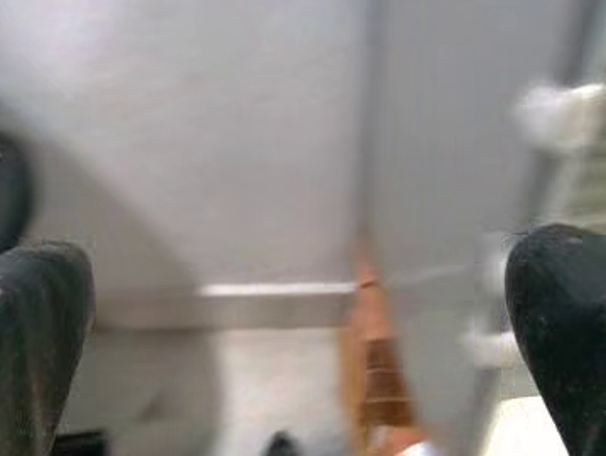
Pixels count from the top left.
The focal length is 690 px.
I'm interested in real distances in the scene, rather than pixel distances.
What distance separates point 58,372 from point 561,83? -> 0.369 metres
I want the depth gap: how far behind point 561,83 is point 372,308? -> 0.505 metres
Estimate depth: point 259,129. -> 0.907 metres
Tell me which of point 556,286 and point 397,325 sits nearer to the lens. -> point 556,286
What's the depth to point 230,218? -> 0.988 metres
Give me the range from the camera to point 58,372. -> 0.088 metres
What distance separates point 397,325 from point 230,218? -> 0.303 metres
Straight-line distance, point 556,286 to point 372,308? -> 0.820 metres
